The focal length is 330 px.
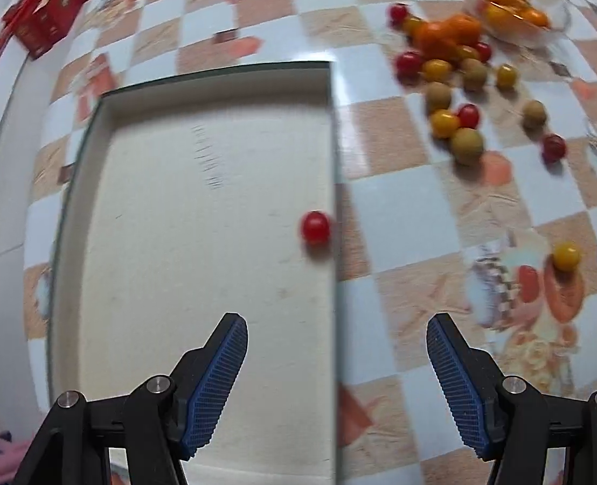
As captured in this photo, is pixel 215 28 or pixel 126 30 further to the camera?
pixel 126 30

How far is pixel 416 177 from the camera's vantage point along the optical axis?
221mm

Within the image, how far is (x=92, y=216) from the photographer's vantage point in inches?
9.65

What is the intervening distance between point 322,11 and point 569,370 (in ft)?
1.28

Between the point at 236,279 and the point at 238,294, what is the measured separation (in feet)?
0.03

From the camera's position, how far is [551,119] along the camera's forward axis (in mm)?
218

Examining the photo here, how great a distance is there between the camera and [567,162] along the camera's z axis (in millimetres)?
207

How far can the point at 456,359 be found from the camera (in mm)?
82

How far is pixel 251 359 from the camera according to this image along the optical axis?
20.3 cm

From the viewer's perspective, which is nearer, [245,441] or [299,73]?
[245,441]

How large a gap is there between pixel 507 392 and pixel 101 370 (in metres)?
0.26

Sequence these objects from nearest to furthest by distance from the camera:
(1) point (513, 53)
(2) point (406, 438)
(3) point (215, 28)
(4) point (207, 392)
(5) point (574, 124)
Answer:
1. (4) point (207, 392)
2. (2) point (406, 438)
3. (5) point (574, 124)
4. (1) point (513, 53)
5. (3) point (215, 28)

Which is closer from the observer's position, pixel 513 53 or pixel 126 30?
pixel 513 53

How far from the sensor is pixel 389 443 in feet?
0.59

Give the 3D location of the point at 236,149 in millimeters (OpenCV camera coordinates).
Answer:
(-47, -69, 240)

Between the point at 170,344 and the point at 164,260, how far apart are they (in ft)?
0.20

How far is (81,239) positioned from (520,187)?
0.35 meters

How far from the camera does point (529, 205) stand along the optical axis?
0.20m

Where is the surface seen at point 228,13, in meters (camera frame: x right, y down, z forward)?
(-0.085, -0.248, 0.296)

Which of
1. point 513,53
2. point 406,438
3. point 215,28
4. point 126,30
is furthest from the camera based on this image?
point 126,30

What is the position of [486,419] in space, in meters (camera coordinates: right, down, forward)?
(0.042, 0.042, 0.060)

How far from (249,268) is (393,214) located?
0.336 feet

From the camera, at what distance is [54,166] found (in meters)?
0.27
